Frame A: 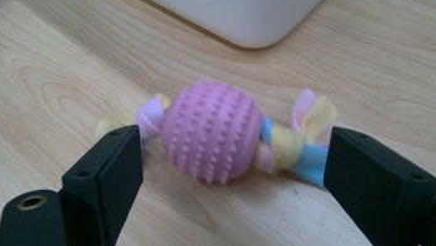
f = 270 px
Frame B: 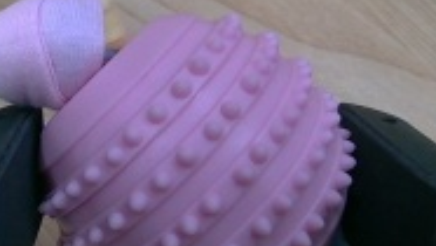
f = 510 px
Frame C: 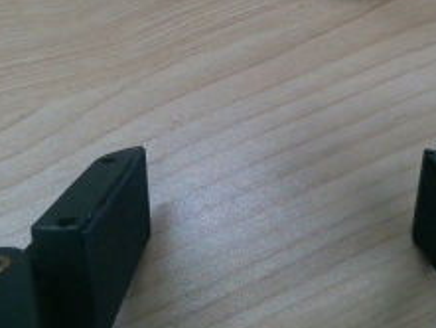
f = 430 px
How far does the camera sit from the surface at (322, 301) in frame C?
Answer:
Around 3.9 inches.
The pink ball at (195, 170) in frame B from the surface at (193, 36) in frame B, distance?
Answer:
About 0.8 inches apart.
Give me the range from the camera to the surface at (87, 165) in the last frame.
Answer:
That's 4.7 inches.
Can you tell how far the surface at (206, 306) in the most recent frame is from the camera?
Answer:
It's roughly 3.9 inches from the lens.
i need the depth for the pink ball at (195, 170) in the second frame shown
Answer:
I'd say 2.8 inches.
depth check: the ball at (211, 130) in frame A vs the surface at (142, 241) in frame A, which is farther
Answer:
That would be the surface at (142, 241) in frame A.
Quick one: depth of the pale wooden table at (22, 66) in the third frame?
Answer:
The camera is 5.3 inches from the pale wooden table at (22, 66) in the third frame.
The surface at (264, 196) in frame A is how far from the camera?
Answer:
Roughly 6.4 inches.
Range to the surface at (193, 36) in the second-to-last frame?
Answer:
I'd say 3.1 inches.
